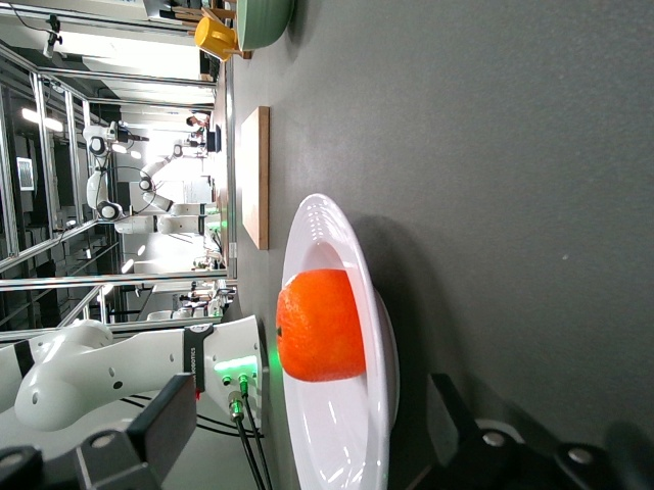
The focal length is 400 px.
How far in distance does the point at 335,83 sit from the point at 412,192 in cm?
15.5

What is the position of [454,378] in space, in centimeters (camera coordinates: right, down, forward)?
(5.5, 5.8, 17.5)

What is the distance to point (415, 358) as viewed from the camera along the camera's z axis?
0.681 ft

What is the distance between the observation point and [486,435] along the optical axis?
0.10m

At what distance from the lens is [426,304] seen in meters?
0.20

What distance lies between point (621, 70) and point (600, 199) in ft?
0.11

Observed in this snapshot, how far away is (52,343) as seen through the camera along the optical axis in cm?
69.5

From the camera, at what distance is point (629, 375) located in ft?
0.33

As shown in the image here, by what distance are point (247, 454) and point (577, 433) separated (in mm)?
653

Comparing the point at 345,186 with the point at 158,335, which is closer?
the point at 345,186

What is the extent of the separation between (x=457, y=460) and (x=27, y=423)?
71.1cm

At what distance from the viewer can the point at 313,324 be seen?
0.21m

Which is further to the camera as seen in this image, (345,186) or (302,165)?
(302,165)

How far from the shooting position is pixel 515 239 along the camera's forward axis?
138mm

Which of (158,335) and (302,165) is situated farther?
(158,335)

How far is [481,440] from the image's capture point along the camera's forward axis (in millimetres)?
103

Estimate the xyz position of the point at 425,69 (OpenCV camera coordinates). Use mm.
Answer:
(46, -85, 189)

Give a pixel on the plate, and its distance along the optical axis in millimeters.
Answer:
(332, 429), 280 millimeters
